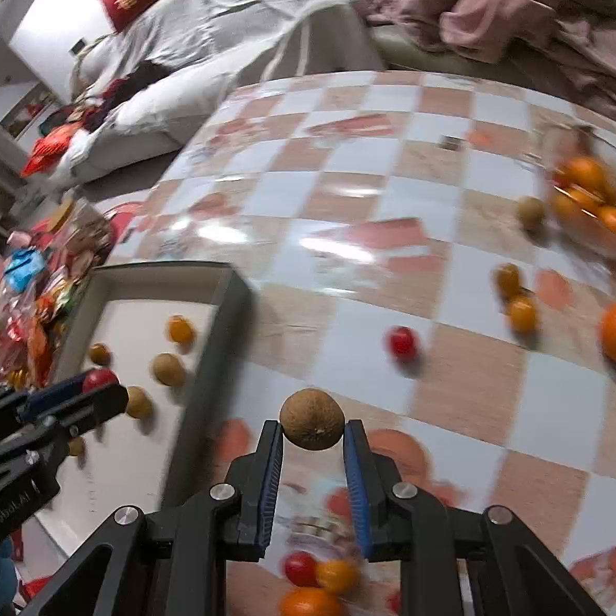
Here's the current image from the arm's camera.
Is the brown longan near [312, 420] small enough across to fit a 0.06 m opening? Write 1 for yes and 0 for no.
1
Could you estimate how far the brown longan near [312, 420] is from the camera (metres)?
0.117 m
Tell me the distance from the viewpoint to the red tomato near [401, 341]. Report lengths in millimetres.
179 mm
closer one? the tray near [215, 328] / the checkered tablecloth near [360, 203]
The tray
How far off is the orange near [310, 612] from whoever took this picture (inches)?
5.0 in
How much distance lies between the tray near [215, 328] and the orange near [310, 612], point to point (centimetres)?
18.5 cm
